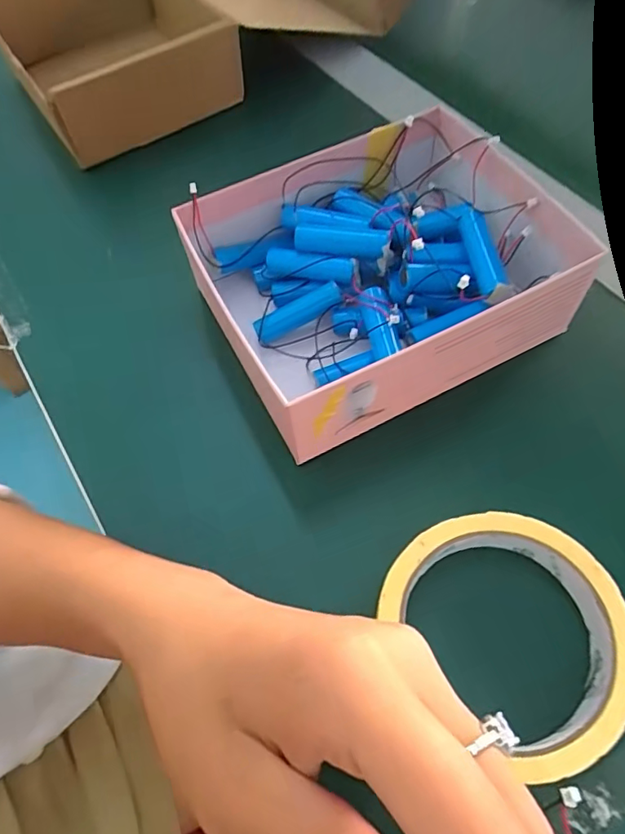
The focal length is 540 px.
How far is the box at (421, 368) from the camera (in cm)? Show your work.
Edges: (260, 401), (593, 234)
Physical span ≈ 19.4 cm
Apparent span = √((593 - 260)² + (401 - 234)²) = 373 px
Depth = focal length · physical span / apparent span = 540 · 19.4 / 373 = 28.1 cm
